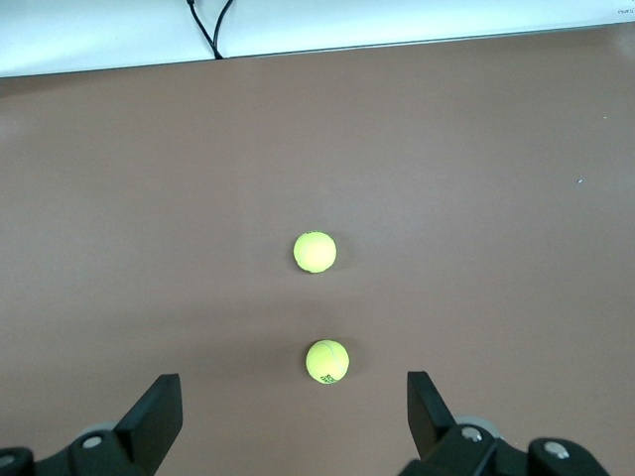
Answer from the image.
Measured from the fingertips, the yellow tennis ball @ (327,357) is 17.4 in away.
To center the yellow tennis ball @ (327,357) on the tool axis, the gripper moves 1.1 in right and 6.7 in down.
